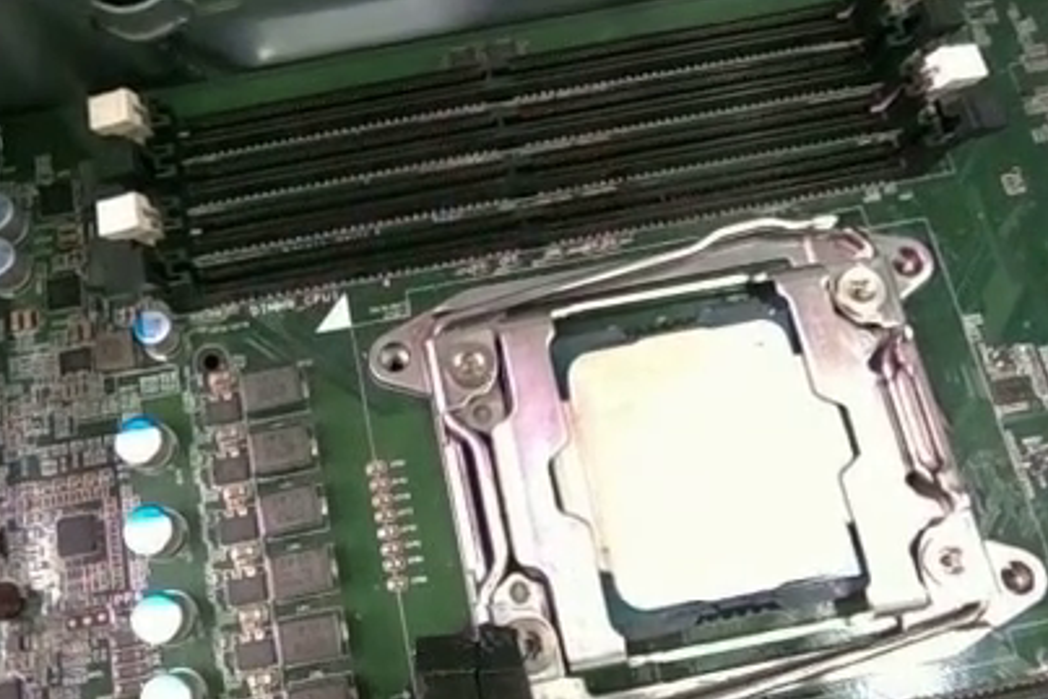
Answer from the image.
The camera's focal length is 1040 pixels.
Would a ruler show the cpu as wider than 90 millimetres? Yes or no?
no

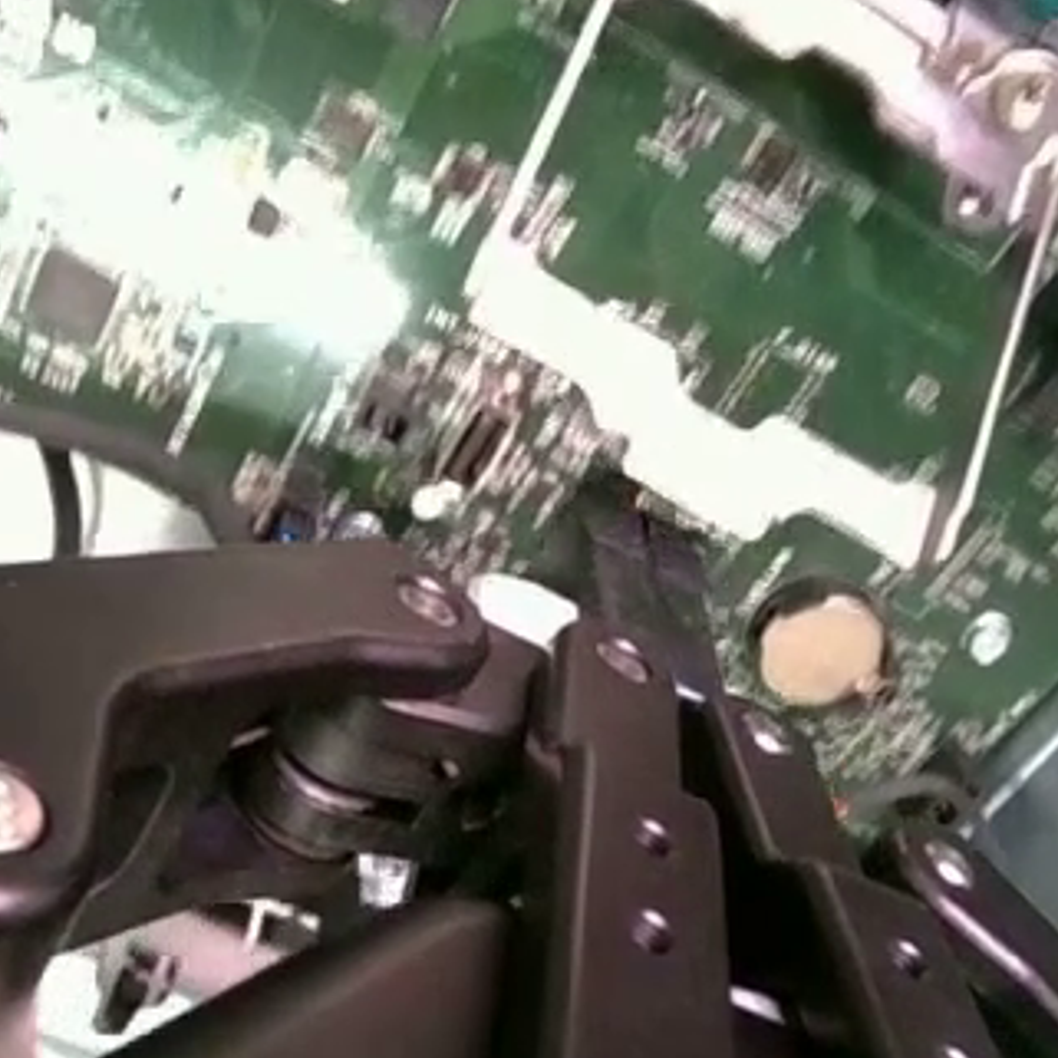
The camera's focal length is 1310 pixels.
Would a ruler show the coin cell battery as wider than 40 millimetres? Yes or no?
no

